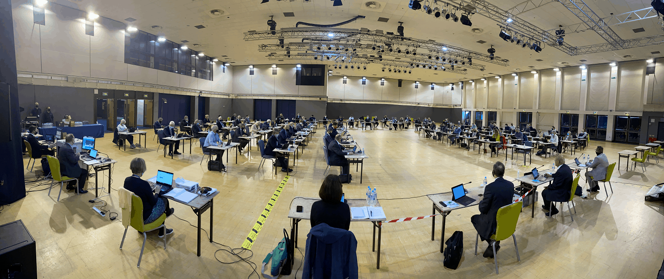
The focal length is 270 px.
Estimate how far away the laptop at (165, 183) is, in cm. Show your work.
Edges: (162, 170), (162, 194)
Real size ≈ 37.1 cm
Size in pixels = 194 - 170 = 24 px
Distance from the camera = focal length × real size / size in pixels = 270 × 37.1 / 24 = 417.4 cm
